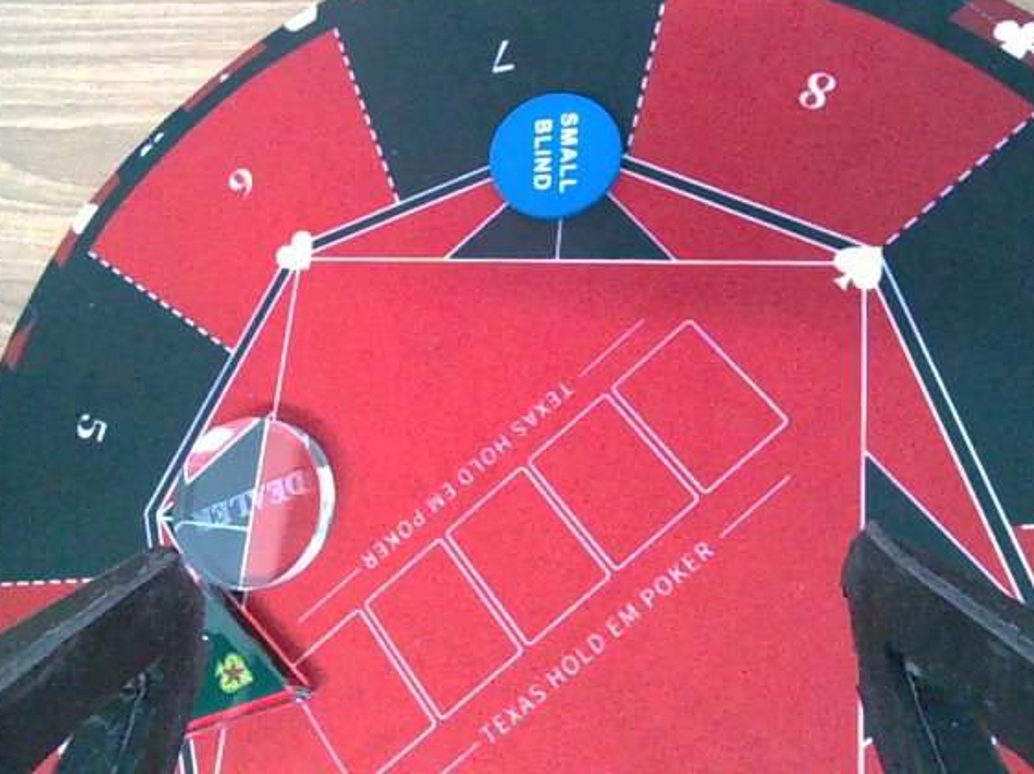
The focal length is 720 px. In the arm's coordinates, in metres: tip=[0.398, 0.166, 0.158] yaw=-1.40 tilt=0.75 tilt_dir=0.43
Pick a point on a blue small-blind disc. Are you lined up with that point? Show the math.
Blue small-blind disc: pixel (556, 153)
Where the gripper would land, going straight down: (630, 548)
Gap right in the picture: about -0.019 m
Gap up in the picture: about 0.138 m
Picture right, in the arm's axes = (cos(yaw), sin(yaw)) = (cos(-1.40), sin(-1.40)) = (0.170, -0.985)
Picture up, in the arm's axes = (-sin(yaw), cos(yaw)) = (0.985, 0.170)
Move = gap right * picture right + gap up * picture up = -0.019 * (0.170, -0.985) + 0.138 * (0.985, 0.170) = (0.133, 0.042) m
Target = tip + move = (0.398, 0.166) + (0.133, 0.042) = (0.531, 0.208) m
Distance to move = sqrt(0.133^2 + 0.042^2) = 0.139 m
Lined up (within 0.02 m)? 0.139 >= 0.02, so no
